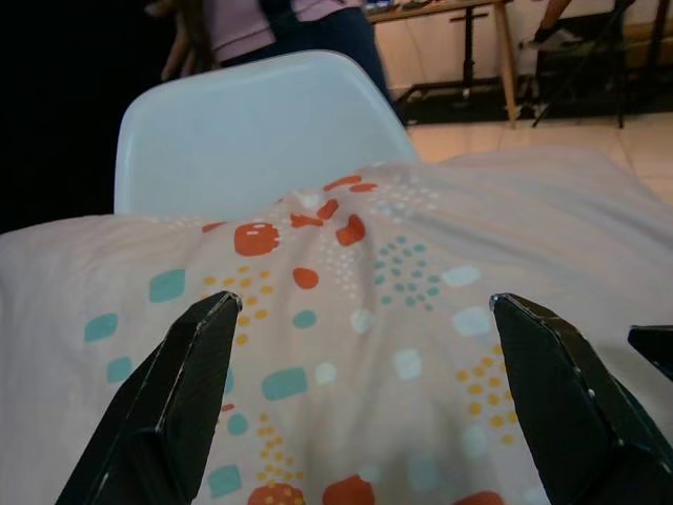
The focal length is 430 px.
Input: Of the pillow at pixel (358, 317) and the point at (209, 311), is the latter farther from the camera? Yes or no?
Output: no
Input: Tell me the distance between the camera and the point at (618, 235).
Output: 0.305 metres
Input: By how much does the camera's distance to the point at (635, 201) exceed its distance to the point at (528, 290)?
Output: 0.043 metres
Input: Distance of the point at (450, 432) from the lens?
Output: 0.248 metres
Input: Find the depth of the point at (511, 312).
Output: 0.104 metres
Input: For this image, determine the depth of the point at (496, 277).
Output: 0.287 metres
